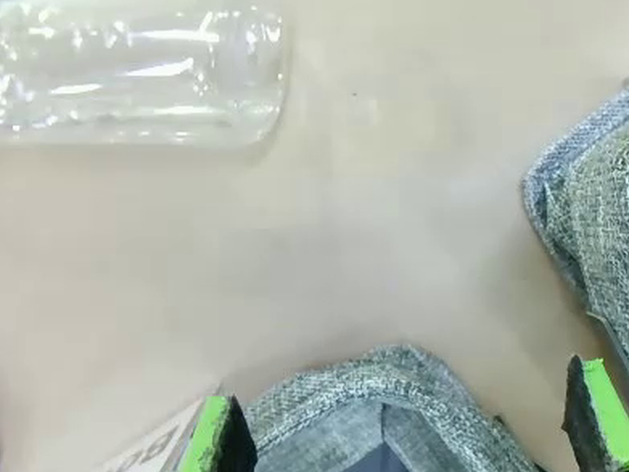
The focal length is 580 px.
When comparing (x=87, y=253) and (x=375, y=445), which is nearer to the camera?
(x=375, y=445)

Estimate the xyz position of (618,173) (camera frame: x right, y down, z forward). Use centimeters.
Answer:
(7.2, -1.5, 12.5)

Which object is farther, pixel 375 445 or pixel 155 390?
pixel 155 390

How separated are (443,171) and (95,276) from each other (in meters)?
0.183

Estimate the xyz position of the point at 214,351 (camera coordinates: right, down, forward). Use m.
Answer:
(-0.048, 0.054, 0.270)

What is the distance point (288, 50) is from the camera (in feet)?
0.900

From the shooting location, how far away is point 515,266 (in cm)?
23.7

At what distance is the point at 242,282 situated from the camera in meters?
0.269

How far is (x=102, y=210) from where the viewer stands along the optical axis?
11.61 inches

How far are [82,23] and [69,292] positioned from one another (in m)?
0.153

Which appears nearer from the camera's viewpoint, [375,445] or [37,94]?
[375,445]

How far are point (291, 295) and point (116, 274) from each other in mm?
96

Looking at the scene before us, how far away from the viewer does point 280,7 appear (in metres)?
0.278

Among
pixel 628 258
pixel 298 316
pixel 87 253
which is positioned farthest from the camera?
pixel 87 253

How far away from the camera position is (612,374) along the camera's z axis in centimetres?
22.2

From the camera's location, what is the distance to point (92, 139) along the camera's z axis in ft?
0.987

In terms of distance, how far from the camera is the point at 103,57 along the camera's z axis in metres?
0.305

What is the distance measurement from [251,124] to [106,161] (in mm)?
84

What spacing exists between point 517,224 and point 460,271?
32 mm

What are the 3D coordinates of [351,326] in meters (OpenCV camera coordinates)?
(0.016, 0.039, 0.254)

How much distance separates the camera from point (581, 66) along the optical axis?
0.236m

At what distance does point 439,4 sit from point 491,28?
0.090ft

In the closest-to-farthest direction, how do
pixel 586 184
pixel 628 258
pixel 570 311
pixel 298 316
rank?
pixel 628 258 < pixel 586 184 < pixel 570 311 < pixel 298 316
